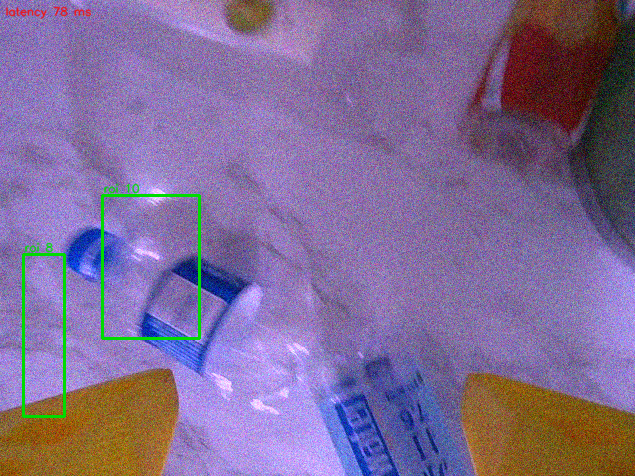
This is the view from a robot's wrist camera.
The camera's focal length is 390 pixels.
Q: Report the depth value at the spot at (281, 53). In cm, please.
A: 20.5 cm
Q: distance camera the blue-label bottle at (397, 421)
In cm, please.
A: 18.2 cm
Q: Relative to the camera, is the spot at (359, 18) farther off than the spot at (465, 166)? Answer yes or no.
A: no
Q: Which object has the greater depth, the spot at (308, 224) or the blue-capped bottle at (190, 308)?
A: the spot at (308, 224)
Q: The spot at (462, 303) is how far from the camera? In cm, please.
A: 24.0 cm
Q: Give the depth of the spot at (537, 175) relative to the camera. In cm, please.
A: 24.4 cm
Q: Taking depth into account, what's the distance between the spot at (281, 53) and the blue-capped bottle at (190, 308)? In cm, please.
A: 14.1 cm
